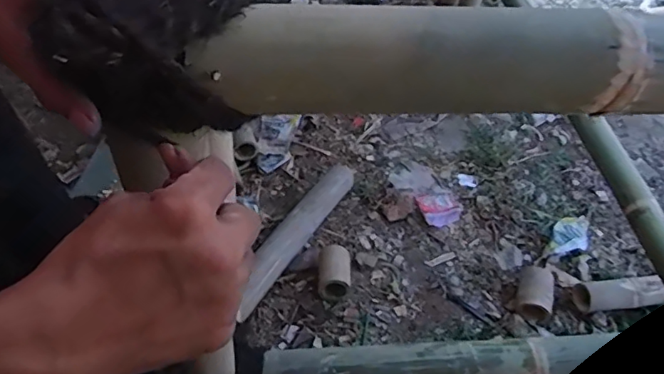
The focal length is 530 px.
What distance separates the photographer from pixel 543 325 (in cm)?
113.4

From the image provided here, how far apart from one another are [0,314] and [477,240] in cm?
119.7

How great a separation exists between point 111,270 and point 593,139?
1134 mm

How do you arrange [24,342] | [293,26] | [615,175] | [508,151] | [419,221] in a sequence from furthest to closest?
[508,151], [419,221], [615,175], [293,26], [24,342]

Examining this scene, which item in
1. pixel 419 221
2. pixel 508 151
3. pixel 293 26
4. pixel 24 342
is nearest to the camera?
pixel 24 342

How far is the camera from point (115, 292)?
0.230m

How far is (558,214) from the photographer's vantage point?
1.350m

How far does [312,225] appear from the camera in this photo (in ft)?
3.983

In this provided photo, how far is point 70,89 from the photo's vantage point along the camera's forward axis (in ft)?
0.949

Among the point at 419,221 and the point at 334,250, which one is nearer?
the point at 334,250

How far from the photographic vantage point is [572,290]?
1.215 metres

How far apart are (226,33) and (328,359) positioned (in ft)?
1.937

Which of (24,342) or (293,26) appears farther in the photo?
(293,26)

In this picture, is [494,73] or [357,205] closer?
[494,73]

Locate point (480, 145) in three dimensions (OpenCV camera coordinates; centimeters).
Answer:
(40.6, -11.2, 145.1)

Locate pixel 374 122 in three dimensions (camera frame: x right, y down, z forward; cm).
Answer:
(11.9, -18.1, 149.1)

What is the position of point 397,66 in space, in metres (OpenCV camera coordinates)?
(0.040, -0.074, 0.323)

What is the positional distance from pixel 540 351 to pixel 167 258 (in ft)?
2.433

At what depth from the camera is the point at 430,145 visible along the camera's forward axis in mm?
1462

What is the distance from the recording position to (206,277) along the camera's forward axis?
244 mm

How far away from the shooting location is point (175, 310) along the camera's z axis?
241 mm

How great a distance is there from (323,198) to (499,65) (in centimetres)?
92.4

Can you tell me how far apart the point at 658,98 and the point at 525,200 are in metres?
1.066
